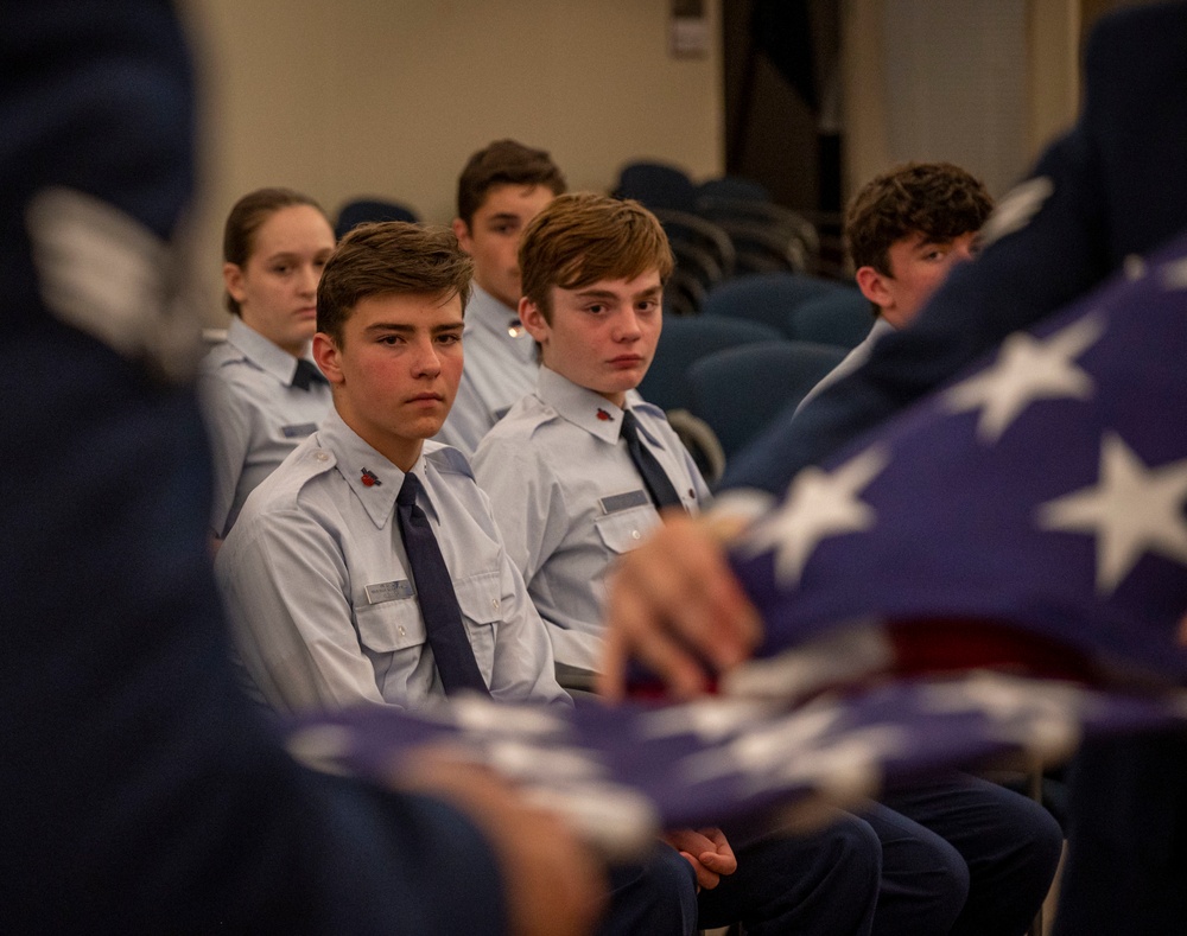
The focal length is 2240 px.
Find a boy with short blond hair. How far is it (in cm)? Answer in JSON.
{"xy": [362, 514], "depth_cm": 281.8}
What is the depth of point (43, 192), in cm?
154.3
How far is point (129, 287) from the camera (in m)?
1.558
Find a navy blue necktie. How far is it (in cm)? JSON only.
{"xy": [436, 594], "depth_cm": 280.6}
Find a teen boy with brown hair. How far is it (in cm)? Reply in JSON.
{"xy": [495, 282], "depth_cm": 409.0}
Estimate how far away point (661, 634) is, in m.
1.791
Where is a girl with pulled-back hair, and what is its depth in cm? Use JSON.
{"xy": [265, 343], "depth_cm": 377.9}
